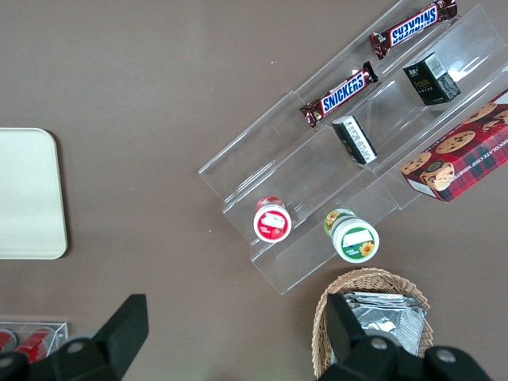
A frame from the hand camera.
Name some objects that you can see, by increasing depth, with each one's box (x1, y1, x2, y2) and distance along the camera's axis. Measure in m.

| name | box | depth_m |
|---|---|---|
| white jar green label | [341, 227, 376, 261] | 0.372 |
| white jar red label | [253, 197, 291, 243] | 0.400 |
| chocolate candy bar | [332, 116, 377, 165] | 0.427 |
| chocolate candy bar | [300, 62, 378, 127] | 0.515 |
| silver foil package | [344, 292, 426, 356] | 0.581 |
| clear plastic bin | [200, 6, 508, 294] | 0.603 |
| wicker basket | [312, 267, 433, 378] | 0.623 |

